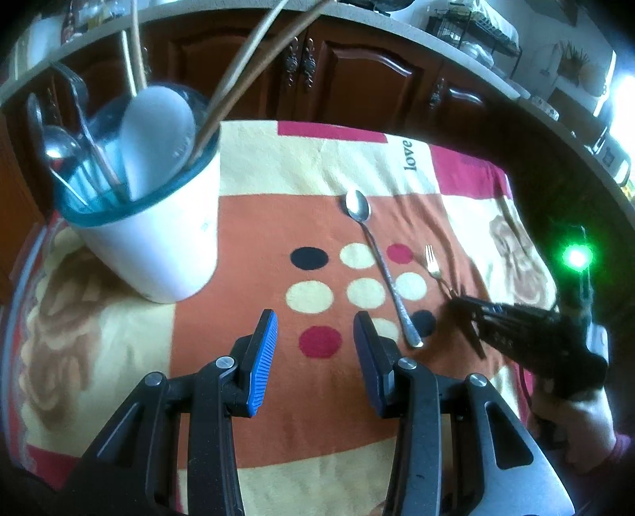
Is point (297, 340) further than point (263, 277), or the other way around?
point (263, 277)

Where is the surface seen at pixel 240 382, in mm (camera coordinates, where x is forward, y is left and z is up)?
(74, 25, -42)

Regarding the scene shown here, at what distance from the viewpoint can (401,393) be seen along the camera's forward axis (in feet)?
0.227

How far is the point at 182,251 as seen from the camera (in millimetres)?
140

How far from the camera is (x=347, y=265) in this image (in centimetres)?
23.7

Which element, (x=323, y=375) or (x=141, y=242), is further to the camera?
(x=323, y=375)

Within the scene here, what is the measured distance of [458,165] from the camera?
1.170 ft

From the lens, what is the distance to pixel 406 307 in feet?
0.726

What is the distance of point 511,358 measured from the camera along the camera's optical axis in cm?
12.1

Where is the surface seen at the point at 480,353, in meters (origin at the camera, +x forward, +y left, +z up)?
(0.200, -0.175, -0.098)

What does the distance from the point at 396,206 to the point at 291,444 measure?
11.38 inches

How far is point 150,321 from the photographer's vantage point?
0.166m

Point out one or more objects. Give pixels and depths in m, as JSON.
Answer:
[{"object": "white teal-rimmed utensil cup", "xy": [158, 237], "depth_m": 0.113}]

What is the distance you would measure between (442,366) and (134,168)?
28.0 cm

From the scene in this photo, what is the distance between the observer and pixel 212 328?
17.7cm

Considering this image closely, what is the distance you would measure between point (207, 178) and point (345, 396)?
6.88 inches

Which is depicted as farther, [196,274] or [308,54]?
[308,54]

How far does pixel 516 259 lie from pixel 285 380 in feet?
1.281
